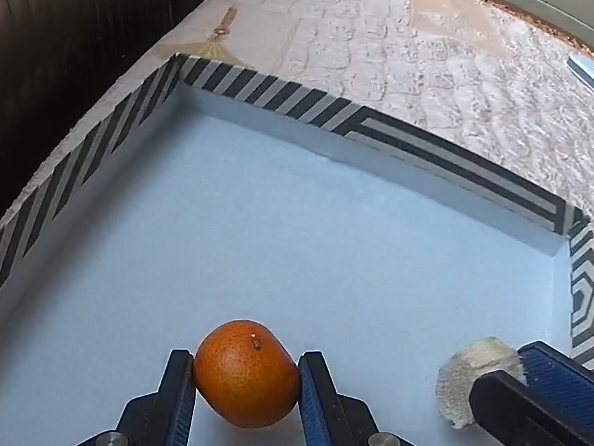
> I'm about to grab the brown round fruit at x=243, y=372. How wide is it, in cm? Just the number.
2.5
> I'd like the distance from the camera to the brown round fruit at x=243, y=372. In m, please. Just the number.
0.106
